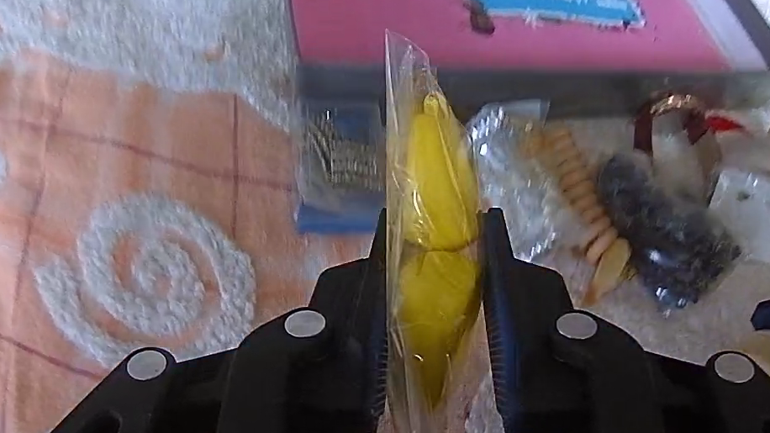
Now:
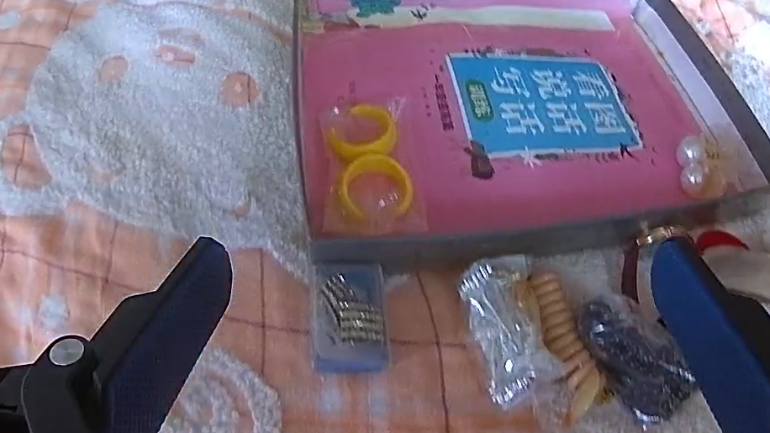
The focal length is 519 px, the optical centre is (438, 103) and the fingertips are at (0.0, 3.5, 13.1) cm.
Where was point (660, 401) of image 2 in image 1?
[687, 279]
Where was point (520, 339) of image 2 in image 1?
[536, 196]
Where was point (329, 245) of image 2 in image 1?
[321, 71]
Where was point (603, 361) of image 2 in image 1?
[627, 231]
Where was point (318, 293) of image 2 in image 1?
[304, 135]
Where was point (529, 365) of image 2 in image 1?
[549, 226]
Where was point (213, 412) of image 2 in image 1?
[172, 284]
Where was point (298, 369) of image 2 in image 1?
[277, 231]
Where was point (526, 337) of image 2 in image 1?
[543, 194]
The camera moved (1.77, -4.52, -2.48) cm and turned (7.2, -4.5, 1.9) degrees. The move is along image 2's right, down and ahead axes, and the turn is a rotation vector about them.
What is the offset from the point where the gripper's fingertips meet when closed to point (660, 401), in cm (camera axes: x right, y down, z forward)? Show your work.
Match in image 1: (687, 279)
Lens distortion: too large to triangulate
Estimated depth: about 19.2 cm
Right of the camera: about 10.1 cm
Down from the camera: about 13.6 cm
From the fingertips = (right, down, depth) - fingertips = (10.1, 13.6, 19.2) - (0.0, 3.5, 13.1) = (10.1, 10.1, 6.1) cm
If I closed now, would that point be between the fingertips? no
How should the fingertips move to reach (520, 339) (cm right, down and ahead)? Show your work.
Match in image 1: (536, 196)
Lens distortion: too large to triangulate
Estimated depth: about 20.4 cm
Right of the camera: about 3.5 cm
Down from the camera: about 10.1 cm
From the fingertips = (right, down, depth) - fingertips = (3.5, 10.1, 20.4) - (0.0, 3.5, 13.1) = (3.5, 6.6, 7.3) cm
If I closed now, would that point be between the fingertips? no
